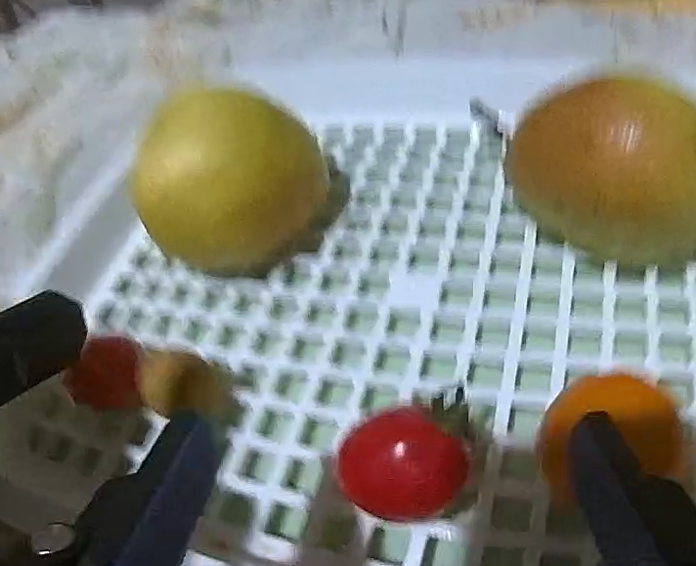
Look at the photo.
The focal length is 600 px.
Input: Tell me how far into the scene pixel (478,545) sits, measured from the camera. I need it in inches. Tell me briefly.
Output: Pixel (478,545) has a depth from the camera of 5.9 inches.
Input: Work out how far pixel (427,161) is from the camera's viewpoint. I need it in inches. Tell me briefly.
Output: The depth of pixel (427,161) is 10.5 inches.
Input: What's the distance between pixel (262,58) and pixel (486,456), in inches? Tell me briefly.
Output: The estimated distance from pixel (486,456) to pixel (262,58) is 10.5 inches.
